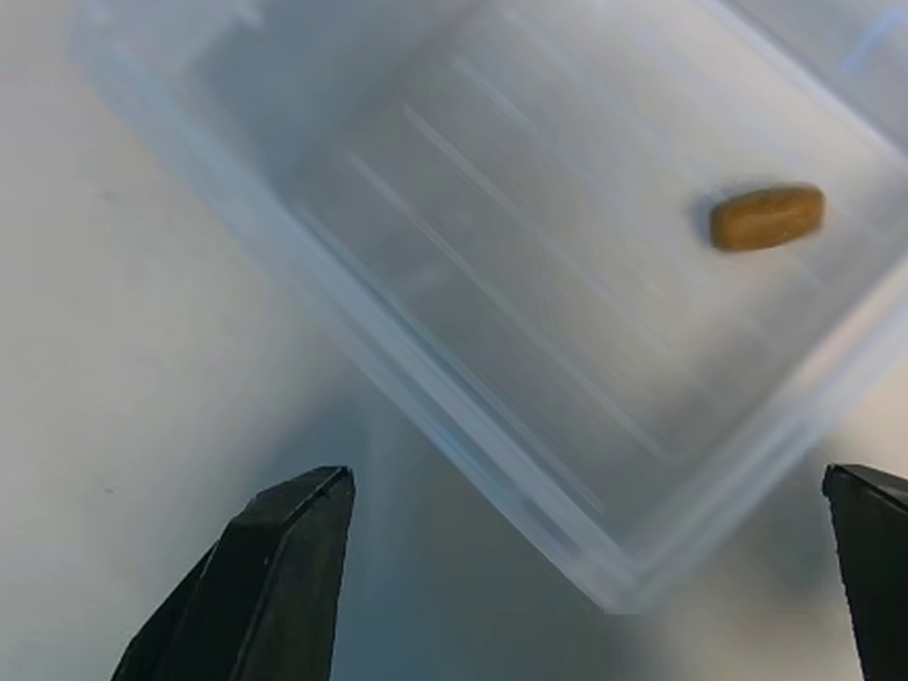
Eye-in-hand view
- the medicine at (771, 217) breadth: 11 mm
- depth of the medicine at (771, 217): 142 mm
